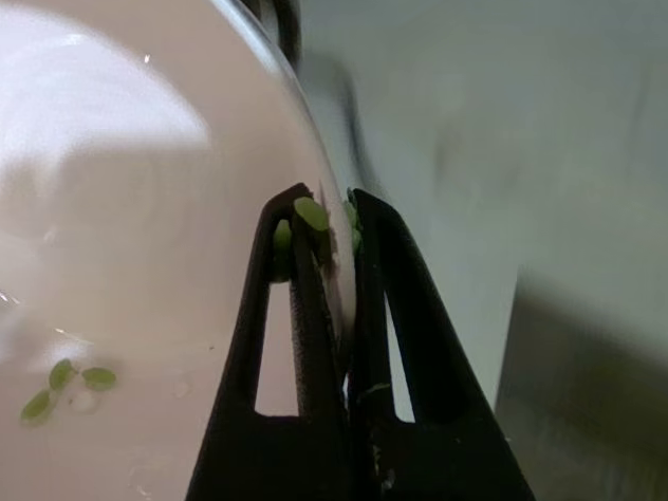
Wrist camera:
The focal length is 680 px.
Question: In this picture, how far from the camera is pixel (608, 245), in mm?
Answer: approx. 622 mm

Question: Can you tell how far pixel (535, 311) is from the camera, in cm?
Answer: approx. 60.1 cm

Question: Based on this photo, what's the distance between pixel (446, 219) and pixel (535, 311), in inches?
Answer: approx. 4.3 in

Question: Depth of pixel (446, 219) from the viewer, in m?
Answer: approx. 0.585 m

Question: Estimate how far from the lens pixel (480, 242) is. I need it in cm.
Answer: approx. 58.5 cm

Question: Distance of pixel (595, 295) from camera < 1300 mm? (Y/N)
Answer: Y

